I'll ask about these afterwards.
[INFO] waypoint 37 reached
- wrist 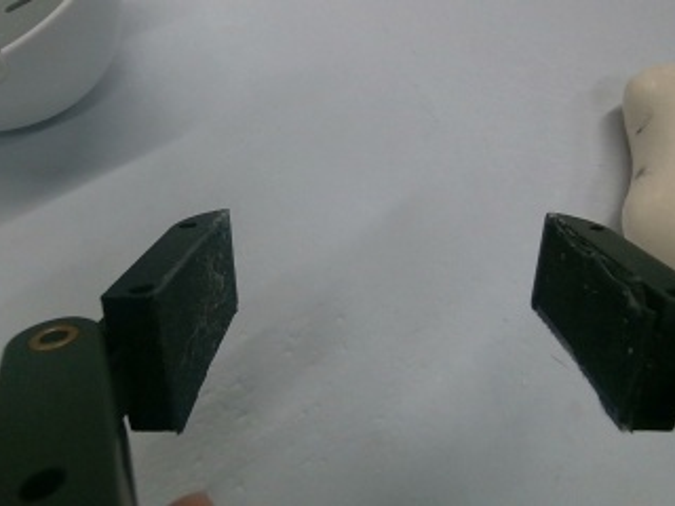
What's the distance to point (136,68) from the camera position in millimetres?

178 mm.

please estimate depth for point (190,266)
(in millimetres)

86 mm.

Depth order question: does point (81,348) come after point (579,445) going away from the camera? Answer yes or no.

No.

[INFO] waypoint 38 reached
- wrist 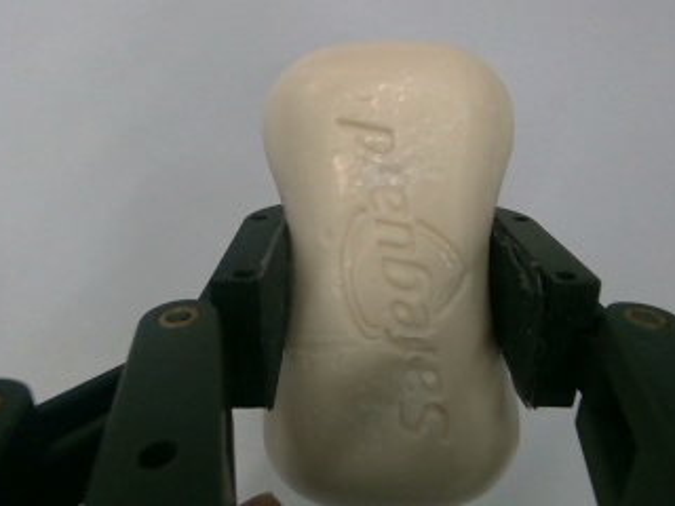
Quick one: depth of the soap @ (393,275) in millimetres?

84 mm.

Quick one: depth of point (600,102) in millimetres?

178 mm.

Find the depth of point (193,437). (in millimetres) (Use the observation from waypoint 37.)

129 mm.

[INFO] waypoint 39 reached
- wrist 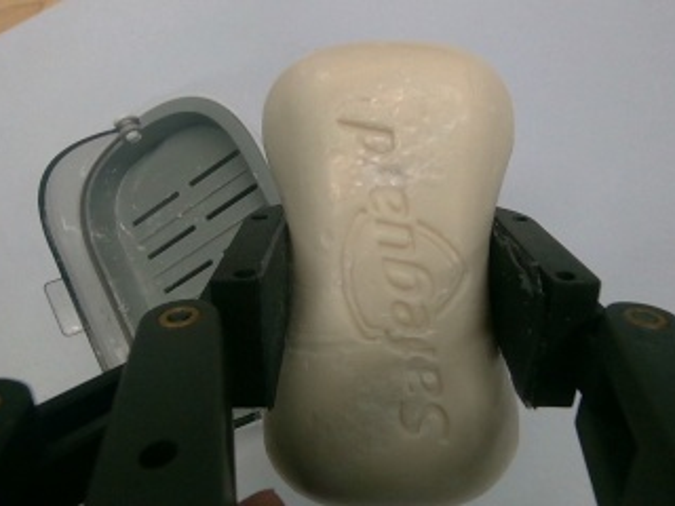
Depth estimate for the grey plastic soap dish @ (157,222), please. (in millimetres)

187 mm.

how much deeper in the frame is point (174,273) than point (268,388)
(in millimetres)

104 mm.

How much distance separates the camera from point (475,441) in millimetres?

82 mm.

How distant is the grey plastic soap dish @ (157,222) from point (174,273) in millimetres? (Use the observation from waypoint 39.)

22 mm.

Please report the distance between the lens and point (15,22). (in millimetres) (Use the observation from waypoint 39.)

237 mm.

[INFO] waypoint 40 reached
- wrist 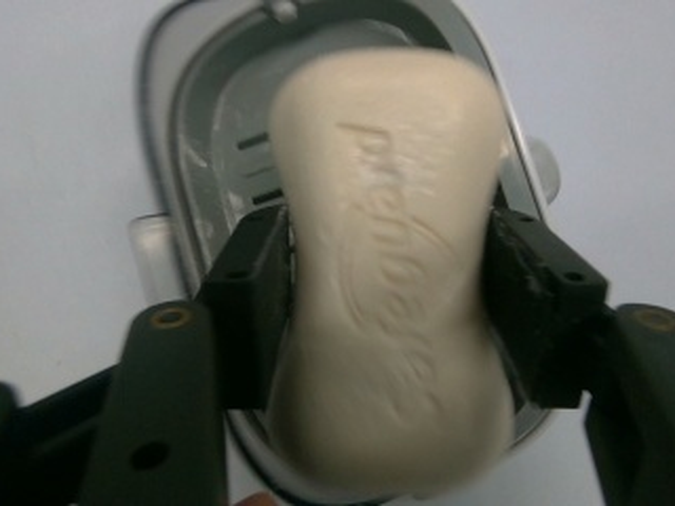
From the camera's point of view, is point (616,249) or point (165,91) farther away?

Point (616,249).

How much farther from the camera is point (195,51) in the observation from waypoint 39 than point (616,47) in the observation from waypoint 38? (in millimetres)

53 mm.

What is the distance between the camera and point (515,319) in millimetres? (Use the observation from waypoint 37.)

155 mm.

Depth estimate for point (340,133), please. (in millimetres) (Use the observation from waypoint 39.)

85 mm.

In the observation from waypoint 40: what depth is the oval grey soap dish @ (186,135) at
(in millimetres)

116 mm.

